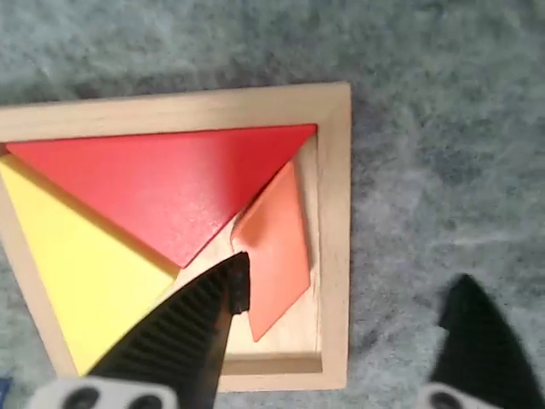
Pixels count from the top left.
Query: what's the real distance the large yellow triangle @ (77, 273) to the point at (205, 195)
A) 6.0 centimeters
B) 2.1 centimeters
C) 3.5 centimeters
D) 10.1 centimeters
Result: A)
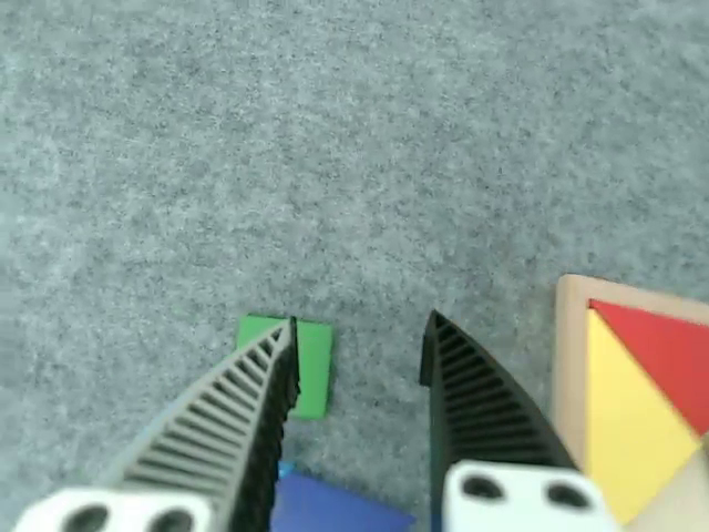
Query: what's the real distance the green square tile @ (308, 361) to the point at (34, 481)
A) 93.7 centimeters
B) 21.6 centimeters
C) 10.4 centimeters
D) 45.0 centimeters
Result: C)
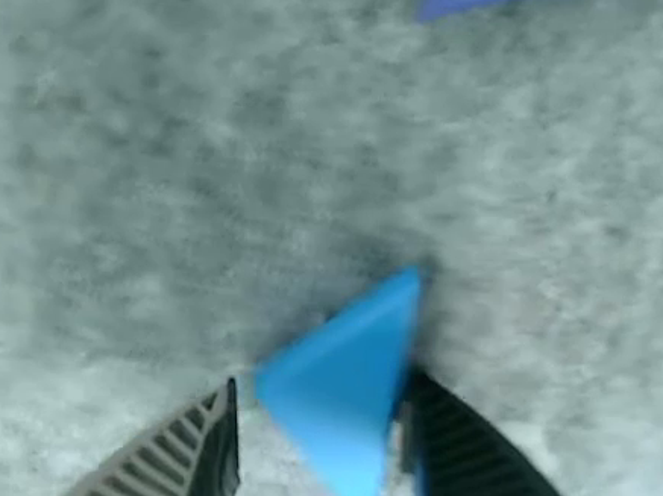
Query: what's the real distance the small light-blue triangle @ (346, 404) to the point at (642, 49)
A) 7.1 centimeters
B) 12.9 centimeters
Result: A)
